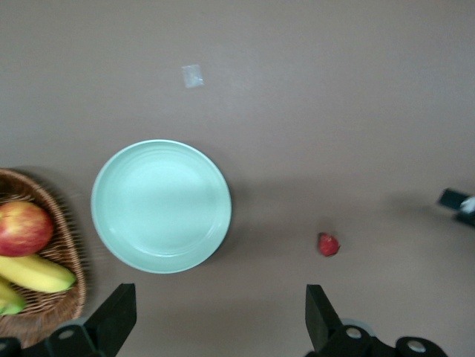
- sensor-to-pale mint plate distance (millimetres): 426
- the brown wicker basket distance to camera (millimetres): 442
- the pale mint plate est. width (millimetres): 196
